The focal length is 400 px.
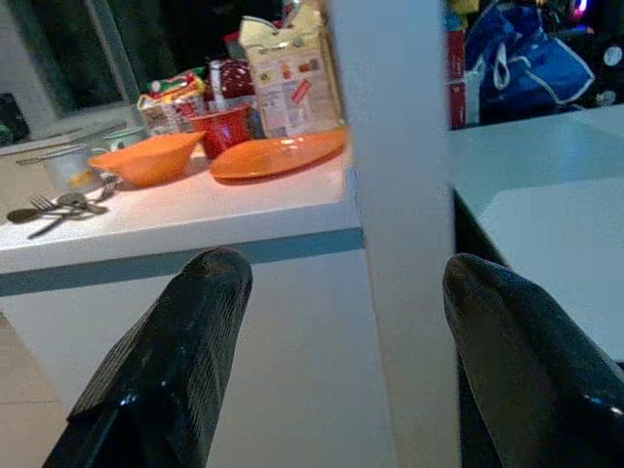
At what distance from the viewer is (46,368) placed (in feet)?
2.016

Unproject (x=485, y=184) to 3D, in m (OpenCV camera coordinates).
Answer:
(0.238, -0.069, 0.562)

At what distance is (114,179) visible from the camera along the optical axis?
0.663m

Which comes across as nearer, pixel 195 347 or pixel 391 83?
pixel 195 347

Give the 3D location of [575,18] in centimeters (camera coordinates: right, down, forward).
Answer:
(66.3, -55.1, 101.9)

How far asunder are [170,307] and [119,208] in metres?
0.559

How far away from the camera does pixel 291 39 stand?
0.655 m

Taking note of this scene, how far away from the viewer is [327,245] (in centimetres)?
45.0

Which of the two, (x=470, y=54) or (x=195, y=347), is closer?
(x=195, y=347)

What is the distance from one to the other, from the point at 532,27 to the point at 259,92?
25.70 inches

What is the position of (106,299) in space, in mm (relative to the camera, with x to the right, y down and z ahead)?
(-281, 89, 531)

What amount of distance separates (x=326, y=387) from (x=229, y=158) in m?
0.389

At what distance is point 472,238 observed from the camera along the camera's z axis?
48.5cm

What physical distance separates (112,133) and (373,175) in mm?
601

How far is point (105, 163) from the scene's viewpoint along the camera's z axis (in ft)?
2.197

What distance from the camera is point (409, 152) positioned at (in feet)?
1.238

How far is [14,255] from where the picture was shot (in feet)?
1.637

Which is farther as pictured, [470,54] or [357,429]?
[470,54]

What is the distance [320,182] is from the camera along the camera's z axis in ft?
1.583

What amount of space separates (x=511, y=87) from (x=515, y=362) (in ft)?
3.216

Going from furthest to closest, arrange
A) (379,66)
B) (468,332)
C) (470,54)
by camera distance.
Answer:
(470,54) > (379,66) > (468,332)

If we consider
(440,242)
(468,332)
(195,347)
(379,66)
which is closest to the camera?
(195,347)

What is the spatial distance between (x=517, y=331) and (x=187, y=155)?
64.8cm
